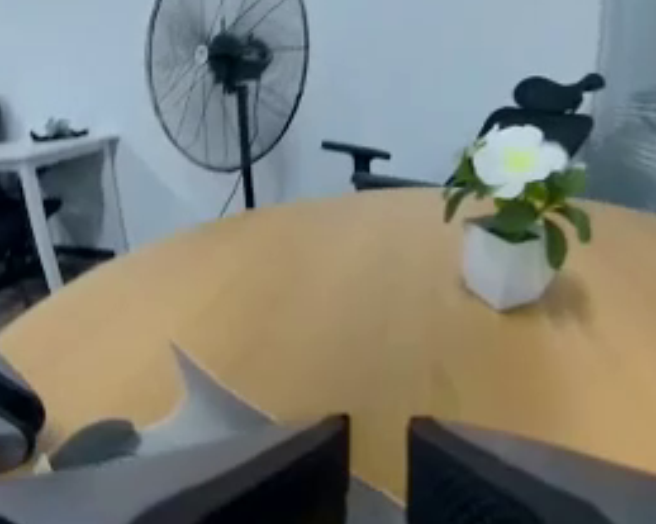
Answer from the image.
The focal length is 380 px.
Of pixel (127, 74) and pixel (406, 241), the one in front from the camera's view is pixel (406, 241).
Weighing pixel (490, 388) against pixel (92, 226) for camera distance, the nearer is pixel (490, 388).
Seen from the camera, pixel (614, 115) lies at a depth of 98.5 cm.
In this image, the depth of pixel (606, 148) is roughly 104.9 cm.
